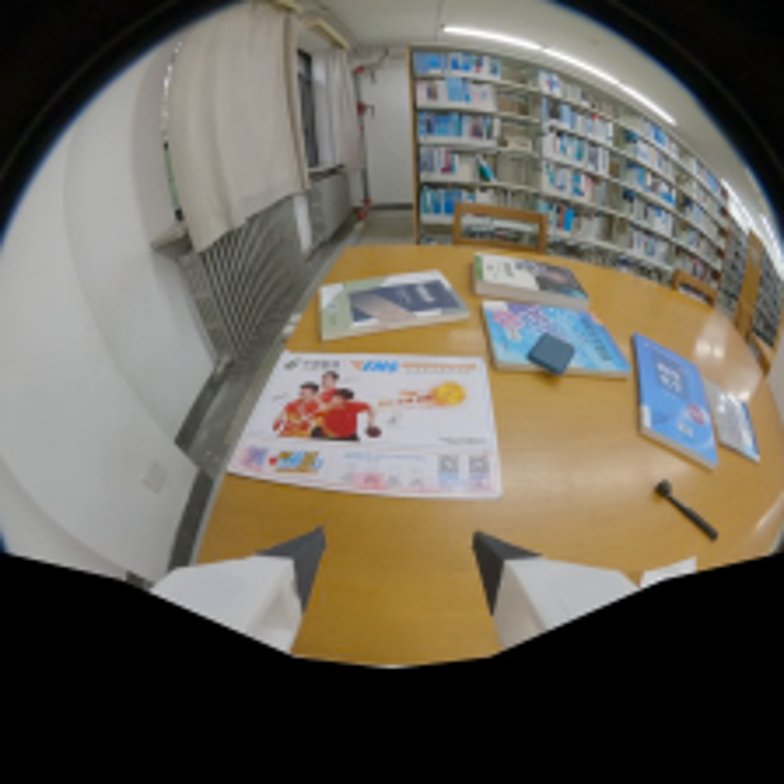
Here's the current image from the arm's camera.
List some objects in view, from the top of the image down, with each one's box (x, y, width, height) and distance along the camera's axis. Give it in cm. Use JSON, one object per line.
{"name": "radiator", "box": [308, 172, 42, 73], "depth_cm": 265.0}
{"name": "blue book", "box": [444, 189, 18, 25], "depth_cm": 190.5}
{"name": "radiator", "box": [178, 200, 126, 160], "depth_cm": 158.2}
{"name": "thick white book", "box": [472, 252, 116, 60], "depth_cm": 58.6}
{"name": "green and gray book", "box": [318, 270, 151, 70], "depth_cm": 55.3}
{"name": "blue book", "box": [483, 301, 147, 77], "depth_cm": 48.0}

